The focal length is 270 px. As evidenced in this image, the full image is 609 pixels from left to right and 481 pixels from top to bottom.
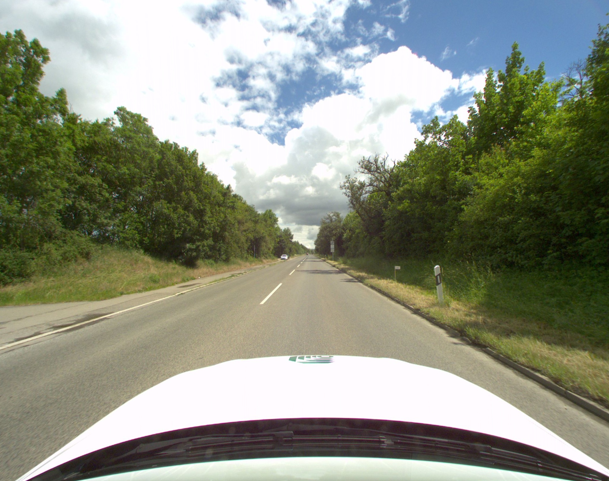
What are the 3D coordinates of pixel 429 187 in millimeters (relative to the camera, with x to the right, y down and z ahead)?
(7267, -3050, 16025)

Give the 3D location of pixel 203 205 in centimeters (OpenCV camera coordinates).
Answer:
(-797, -274, 2186)

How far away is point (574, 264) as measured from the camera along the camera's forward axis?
25.6 feet

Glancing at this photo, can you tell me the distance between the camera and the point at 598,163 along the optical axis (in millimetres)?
7474

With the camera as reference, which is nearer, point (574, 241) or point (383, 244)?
point (574, 241)

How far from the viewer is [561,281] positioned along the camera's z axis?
6.67 m

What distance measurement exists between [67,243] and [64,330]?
11.3 m

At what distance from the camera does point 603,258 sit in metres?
7.42

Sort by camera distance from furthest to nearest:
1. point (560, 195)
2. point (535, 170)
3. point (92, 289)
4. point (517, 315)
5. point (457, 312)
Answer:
1. point (92, 289)
2. point (535, 170)
3. point (560, 195)
4. point (517, 315)
5. point (457, 312)

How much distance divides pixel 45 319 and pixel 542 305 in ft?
42.6

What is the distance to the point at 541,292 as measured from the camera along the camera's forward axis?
23.2ft

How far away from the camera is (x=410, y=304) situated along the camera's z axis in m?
7.50

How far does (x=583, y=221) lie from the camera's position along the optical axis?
24.1 ft

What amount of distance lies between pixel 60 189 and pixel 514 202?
22110 mm

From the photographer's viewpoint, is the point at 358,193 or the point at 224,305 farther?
the point at 358,193

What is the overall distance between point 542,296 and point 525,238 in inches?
122

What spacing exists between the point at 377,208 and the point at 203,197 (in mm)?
13829

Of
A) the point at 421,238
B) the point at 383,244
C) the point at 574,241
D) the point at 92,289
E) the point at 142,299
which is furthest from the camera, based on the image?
the point at 383,244

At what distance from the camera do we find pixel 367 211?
2445cm

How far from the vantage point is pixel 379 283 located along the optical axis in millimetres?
11266

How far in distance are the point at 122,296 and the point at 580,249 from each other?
1581 centimetres

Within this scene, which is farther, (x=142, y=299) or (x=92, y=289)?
(x=92, y=289)

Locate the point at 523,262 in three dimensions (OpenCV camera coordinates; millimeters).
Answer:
(7262, 729, 8985)
